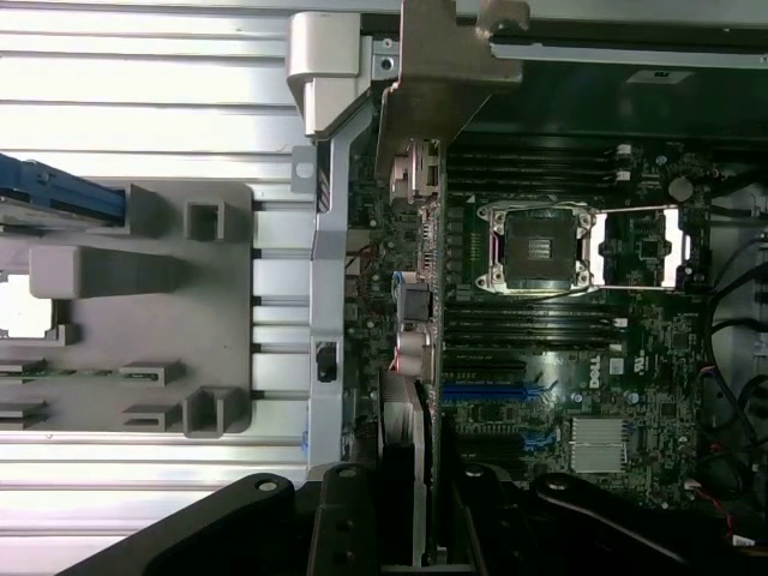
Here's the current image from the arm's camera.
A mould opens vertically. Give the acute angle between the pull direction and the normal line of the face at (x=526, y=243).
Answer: 1 deg.
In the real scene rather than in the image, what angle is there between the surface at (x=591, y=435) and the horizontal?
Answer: 1 deg.
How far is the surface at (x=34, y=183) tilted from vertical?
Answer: 7 deg.
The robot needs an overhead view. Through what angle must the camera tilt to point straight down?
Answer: 1 deg.
